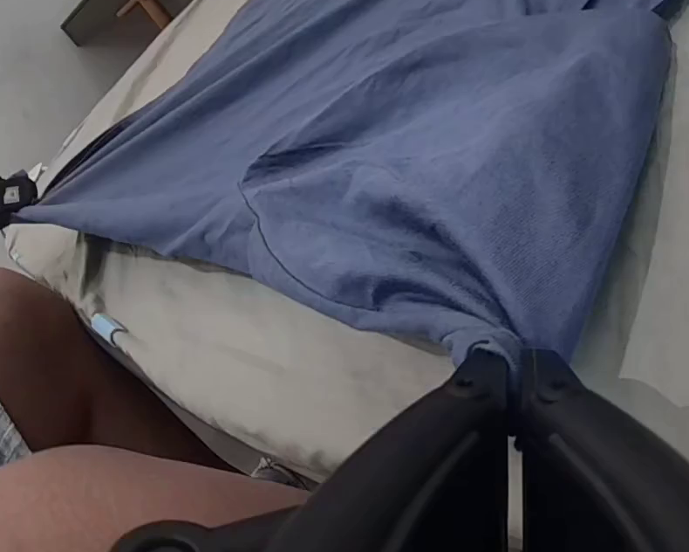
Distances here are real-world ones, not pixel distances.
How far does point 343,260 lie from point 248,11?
0.628 meters

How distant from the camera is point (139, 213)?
15.36 inches

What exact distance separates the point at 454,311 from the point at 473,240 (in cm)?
2.3

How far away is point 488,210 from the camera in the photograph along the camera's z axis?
0.151 m

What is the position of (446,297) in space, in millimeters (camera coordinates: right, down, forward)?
(31, 7, 153)

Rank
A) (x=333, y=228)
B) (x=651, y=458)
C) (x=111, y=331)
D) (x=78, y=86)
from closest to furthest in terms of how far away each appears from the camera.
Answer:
(x=651, y=458) → (x=333, y=228) → (x=111, y=331) → (x=78, y=86)

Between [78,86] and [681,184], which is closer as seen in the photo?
[681,184]

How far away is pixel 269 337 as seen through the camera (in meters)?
0.264

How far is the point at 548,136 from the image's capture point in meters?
0.155

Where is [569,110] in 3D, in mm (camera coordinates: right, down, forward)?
(80, -58, 157)

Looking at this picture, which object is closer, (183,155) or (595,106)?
(595,106)

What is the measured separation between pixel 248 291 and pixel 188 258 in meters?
0.093

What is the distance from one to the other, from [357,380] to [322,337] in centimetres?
3.4

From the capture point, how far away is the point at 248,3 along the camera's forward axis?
700mm

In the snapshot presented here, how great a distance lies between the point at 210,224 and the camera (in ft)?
1.028

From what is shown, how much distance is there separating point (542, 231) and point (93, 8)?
2.161 m

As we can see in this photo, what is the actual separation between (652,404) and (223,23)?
2.710ft

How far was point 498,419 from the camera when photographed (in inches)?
3.49

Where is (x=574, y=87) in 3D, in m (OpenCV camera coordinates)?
(0.084, -0.069, 0.161)

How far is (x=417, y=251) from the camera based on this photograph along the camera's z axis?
0.563ft

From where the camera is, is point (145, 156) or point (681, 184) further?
point (145, 156)

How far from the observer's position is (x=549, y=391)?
0.086 meters

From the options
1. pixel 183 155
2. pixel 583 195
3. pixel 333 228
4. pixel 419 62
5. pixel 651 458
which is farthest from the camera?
pixel 183 155
